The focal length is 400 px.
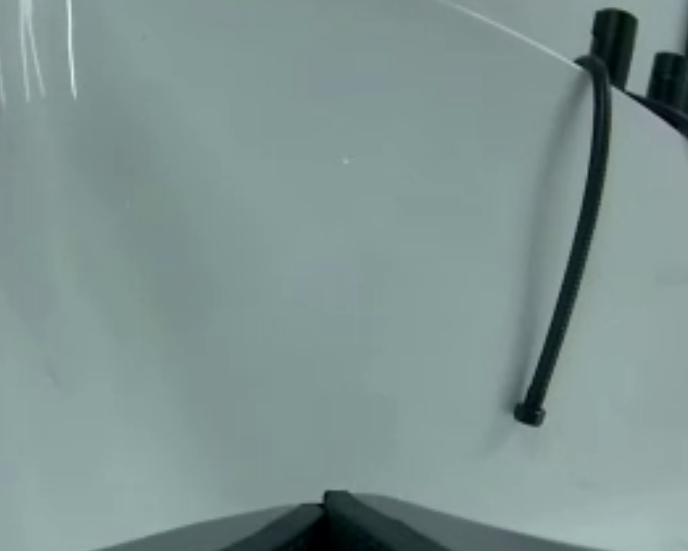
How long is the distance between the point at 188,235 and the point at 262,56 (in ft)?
0.357

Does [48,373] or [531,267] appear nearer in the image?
[48,373]

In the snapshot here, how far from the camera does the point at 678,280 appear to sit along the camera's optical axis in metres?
0.355

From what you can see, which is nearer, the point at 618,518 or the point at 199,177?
the point at 199,177

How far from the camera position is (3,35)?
0.506 ft

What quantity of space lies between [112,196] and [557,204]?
0.301 meters

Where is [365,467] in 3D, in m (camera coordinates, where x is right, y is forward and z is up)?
(0.016, 0.259, -0.134)

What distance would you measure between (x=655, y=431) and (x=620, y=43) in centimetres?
41.0

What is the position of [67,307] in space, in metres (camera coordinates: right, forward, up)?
(-0.150, 0.188, -0.015)

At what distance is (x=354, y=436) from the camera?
0.832 feet

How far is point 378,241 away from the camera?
9.65 inches

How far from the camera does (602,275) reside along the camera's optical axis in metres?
0.312

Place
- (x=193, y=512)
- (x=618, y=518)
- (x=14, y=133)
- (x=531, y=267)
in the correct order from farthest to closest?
(x=618, y=518)
(x=531, y=267)
(x=193, y=512)
(x=14, y=133)

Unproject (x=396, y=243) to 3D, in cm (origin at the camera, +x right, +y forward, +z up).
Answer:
(3.3, 24.9, 2.0)

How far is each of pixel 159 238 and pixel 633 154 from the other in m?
0.385

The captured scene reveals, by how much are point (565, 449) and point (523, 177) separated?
247 millimetres

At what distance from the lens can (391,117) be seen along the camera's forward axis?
0.238m

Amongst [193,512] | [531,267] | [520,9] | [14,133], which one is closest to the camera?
[14,133]

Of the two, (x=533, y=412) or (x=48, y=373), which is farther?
(x=533, y=412)

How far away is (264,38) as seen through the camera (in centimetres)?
20.7

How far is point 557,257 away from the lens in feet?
0.963

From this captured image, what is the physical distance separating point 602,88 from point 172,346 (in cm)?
36.4

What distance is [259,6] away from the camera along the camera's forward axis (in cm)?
20.3
